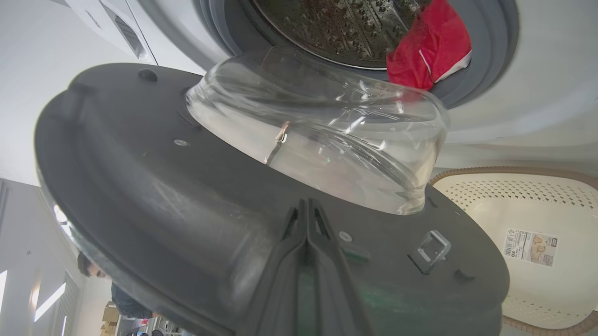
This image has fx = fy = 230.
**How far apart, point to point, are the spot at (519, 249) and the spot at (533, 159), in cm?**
16.8 cm

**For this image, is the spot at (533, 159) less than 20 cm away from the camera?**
No

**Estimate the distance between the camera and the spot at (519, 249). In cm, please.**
40.7 cm

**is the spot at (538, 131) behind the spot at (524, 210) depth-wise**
No

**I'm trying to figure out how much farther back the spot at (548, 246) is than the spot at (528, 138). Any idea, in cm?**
8.7 cm

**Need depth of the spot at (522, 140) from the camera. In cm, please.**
33.5 cm

